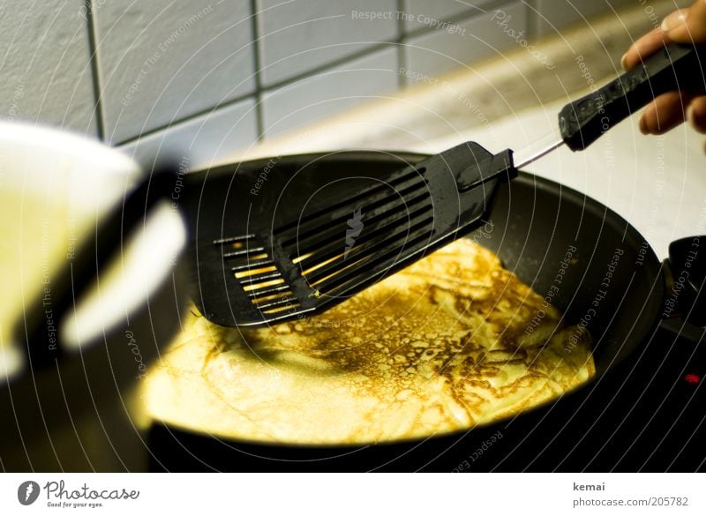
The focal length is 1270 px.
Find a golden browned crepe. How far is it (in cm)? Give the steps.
Pixel: (378, 359)
Edges: (145, 394), (582, 331)
Size in the image = √((582 - 145)² + (394 - 331)²) = 442 px
Real size ≈ 22.9 cm
Depth = focal length × real size / size in the image = 1270 × 22.9 / 442 = 65.8 cm
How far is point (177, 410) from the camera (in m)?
0.629
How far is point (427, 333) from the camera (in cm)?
67.8
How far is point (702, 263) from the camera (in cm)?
65.1
